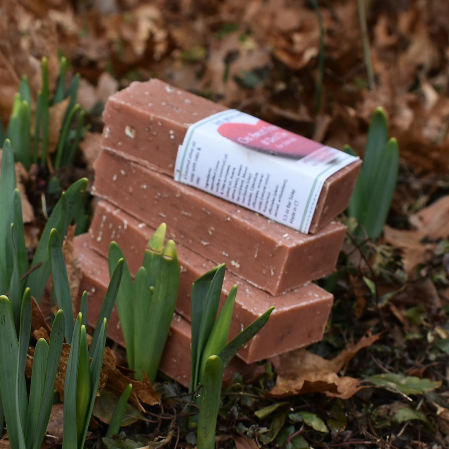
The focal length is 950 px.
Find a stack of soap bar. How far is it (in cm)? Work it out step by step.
Location: (206, 230)
Edges: (103, 140), (321, 333)
Span in the image = sqrt((321 - 103)^2 + (333 - 140)^2) = 291 px
Real span: about 10.0 cm
Depth = focal length * real span / span in the image = 950 * 10.0 / 291 = 32.6 cm
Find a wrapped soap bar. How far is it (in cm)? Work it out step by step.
Location: (167, 129)
Edges: (106, 106), (346, 204)
Span in the image = sqrt((346 - 106)^2 + (204 - 106)^2) = 259 px
Real span: about 8.9 cm
Depth = focal length * real span / span in the image = 950 * 8.9 / 259 = 32.6 cm
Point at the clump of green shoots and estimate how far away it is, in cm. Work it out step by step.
Location: (147, 302)
Edges: (140, 379), (161, 224)
Span in the image = sqrt((161 - 140)^2 + (379 - 224)^2) = 156 px
Real span: about 5.0 cm
Depth = focal length * real span / span in the image = 950 * 5.0 / 156 = 30.4 cm
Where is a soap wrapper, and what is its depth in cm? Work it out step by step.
Location: (257, 166)
Edges: (179, 145), (322, 184)
Span in the image = sqrt((322 - 179)^2 + (184 - 145)^2) = 148 px
Real span: about 4.9 cm
Depth = focal length * real span / span in the image = 950 * 4.9 / 148 = 31.5 cm
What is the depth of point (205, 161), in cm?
31.6
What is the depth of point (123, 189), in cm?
33.7
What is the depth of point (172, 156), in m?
0.323
